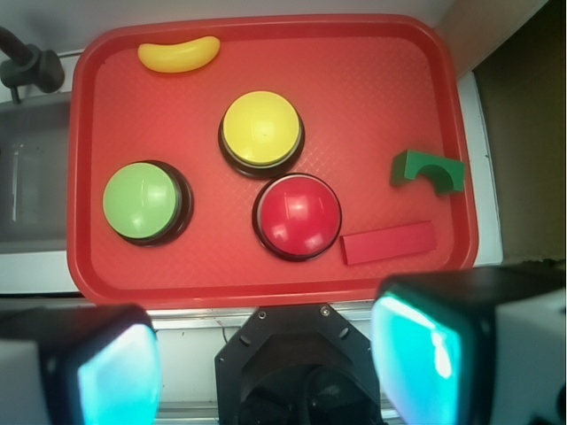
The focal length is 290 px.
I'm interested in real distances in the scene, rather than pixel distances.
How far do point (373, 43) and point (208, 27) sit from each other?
0.18m

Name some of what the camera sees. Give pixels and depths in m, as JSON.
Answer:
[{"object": "yellow button", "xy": [261, 131], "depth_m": 0.262}, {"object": "red tray", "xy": [391, 44], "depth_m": 0.319}, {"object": "green arch block", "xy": [428, 170], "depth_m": 0.290}, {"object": "red button", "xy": [297, 214], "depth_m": 0.267}, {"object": "yellow banana", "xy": [179, 52], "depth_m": 0.291}, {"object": "green button", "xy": [142, 201], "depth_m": 0.252}]

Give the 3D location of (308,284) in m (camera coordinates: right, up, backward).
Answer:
(0.039, -0.067, -0.289)

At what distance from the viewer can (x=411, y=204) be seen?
30.1cm

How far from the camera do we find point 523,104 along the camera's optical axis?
261mm

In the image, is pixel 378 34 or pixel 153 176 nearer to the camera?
pixel 153 176

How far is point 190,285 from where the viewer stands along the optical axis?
0.945 ft

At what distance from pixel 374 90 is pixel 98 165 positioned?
30.4cm

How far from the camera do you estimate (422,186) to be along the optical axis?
303mm

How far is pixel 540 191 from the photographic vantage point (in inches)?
9.97

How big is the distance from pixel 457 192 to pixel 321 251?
159 mm

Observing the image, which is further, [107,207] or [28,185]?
[28,185]

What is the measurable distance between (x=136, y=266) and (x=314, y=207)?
0.18 meters

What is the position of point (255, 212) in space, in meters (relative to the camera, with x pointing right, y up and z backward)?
(-0.013, 0.004, -0.280)

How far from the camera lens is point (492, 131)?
30.6 centimetres

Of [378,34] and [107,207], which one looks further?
[378,34]

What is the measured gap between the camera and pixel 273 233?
0.27 meters

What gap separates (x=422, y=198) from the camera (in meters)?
0.30
